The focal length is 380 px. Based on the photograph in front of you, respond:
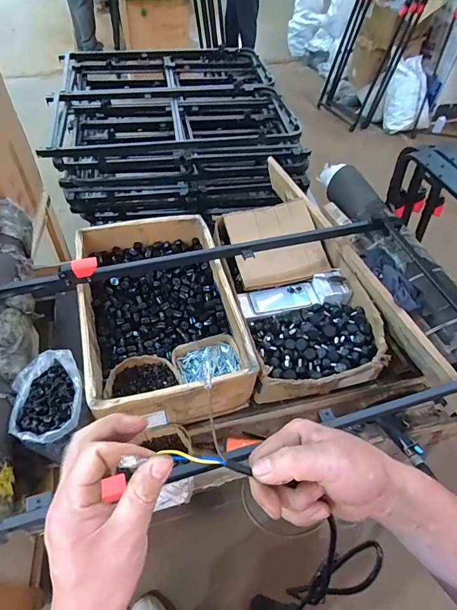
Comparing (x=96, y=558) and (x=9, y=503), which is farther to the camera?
(x=9, y=503)

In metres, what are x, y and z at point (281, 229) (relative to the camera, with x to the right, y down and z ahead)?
(0.159, -0.226, 1.133)

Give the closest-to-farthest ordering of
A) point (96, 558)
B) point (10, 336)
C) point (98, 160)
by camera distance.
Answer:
1. point (96, 558)
2. point (10, 336)
3. point (98, 160)

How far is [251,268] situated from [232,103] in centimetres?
136.3

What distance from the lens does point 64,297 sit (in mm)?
1100

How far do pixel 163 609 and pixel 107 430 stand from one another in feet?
3.920

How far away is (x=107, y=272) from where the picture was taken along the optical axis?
1005 millimetres

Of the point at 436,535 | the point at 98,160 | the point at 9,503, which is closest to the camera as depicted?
the point at 436,535

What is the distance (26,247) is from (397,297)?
93.9cm

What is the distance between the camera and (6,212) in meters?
1.034

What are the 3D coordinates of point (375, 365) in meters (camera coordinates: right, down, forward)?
(0.327, 0.135, 0.843)

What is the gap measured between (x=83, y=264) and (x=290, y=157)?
1237 millimetres

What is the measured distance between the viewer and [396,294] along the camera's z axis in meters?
0.907

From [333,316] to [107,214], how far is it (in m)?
1.132

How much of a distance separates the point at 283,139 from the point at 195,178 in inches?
16.40

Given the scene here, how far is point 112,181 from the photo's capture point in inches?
62.45

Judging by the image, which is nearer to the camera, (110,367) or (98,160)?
(110,367)

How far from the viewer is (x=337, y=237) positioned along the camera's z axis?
3.495 feet

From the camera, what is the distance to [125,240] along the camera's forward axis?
41.89 inches

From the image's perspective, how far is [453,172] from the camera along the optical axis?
91.5 cm

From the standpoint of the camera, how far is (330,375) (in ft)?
2.645

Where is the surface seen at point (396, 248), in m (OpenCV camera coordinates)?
(0.444, -0.151, 1.001)

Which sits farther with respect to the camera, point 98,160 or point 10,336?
point 98,160
